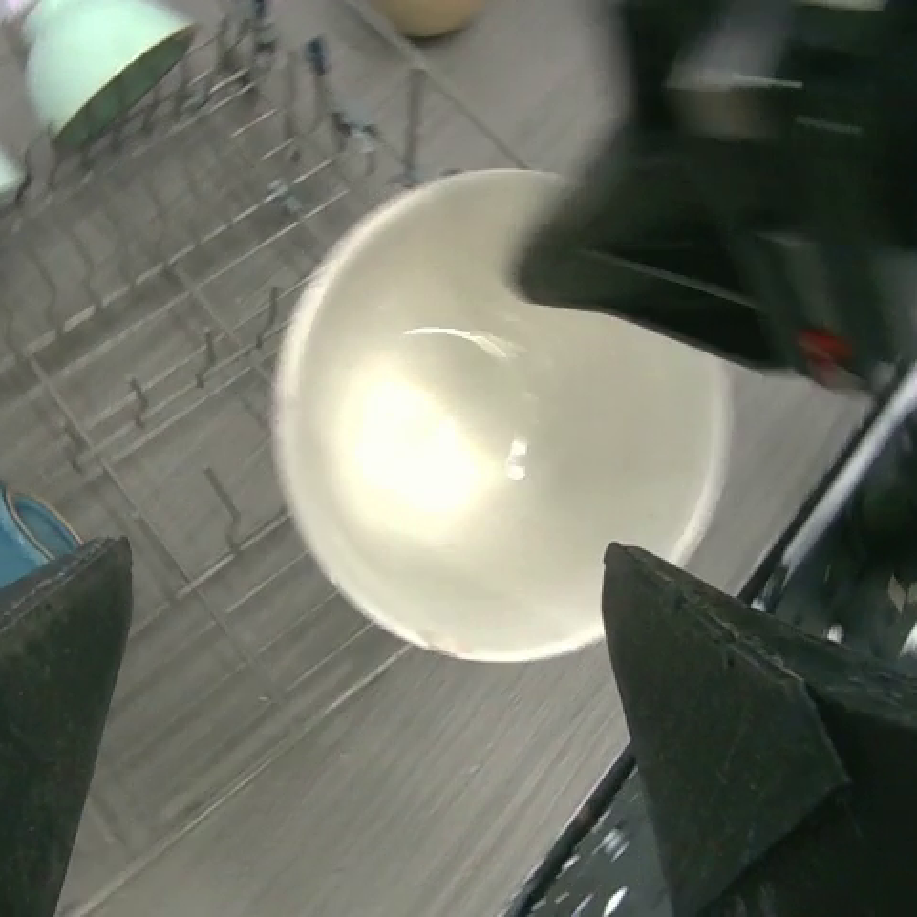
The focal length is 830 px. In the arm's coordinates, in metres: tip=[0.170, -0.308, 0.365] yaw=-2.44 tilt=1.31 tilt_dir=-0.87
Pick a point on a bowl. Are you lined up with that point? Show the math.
Bowl: pixel (499, 438)
Going straight down, the gripper lands at: (364, 624)
Error right in the picture ≈ 0.041 m
Error up in the picture ≈ 0.067 m
Picture right, in the arm's axes = (cos(yaw), sin(yaw)) = (cos(-2.44), sin(-2.44)) = (-0.764, -0.645)
Picture up, in the arm's axes = (-sin(yaw), cos(yaw)) = (0.645, -0.764)
Move = error right * picture right + error up * picture up = 0.041 * (-0.764, -0.645) + 0.067 * (0.645, -0.764) = (0.012, -0.078) m
Target = tip + move = (0.170, -0.308) + (0.012, -0.078) = (0.182, -0.386) m
Length of the move = sqrt(0.012^2 + (-0.078)^2) = 0.079 m
Lined up (within 0.02 m)? 0.079 >= 0.02, so no
